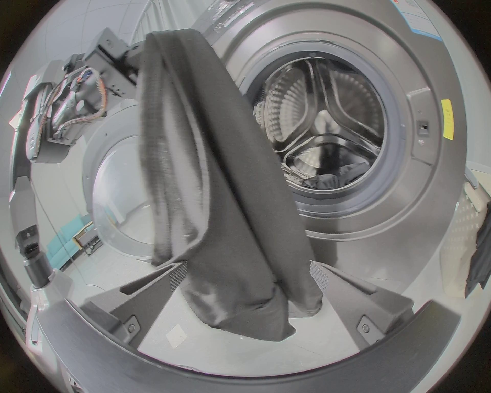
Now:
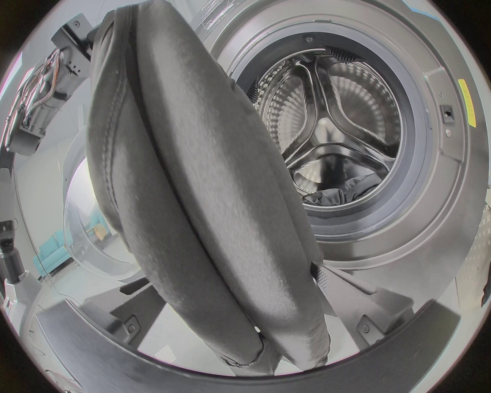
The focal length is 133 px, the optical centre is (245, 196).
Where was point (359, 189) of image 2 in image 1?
[351, 176]
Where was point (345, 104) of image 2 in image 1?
[343, 97]
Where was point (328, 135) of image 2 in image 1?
[326, 125]
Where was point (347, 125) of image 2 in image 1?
[344, 118]
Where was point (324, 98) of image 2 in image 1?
[323, 91]
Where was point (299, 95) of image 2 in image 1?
[299, 84]
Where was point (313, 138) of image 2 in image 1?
[313, 128]
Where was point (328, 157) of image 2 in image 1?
[326, 145]
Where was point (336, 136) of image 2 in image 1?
[334, 127]
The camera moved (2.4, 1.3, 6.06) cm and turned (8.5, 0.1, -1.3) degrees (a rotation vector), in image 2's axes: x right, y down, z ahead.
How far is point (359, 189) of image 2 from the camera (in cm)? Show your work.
In image 1: (351, 176)
Lens distortion: too large to triangulate
Depth by eye ≈ 27.5 cm
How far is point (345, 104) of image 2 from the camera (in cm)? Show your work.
In image 1: (343, 97)
Lens distortion: too large to triangulate
Depth by eye ≈ 28.3 cm
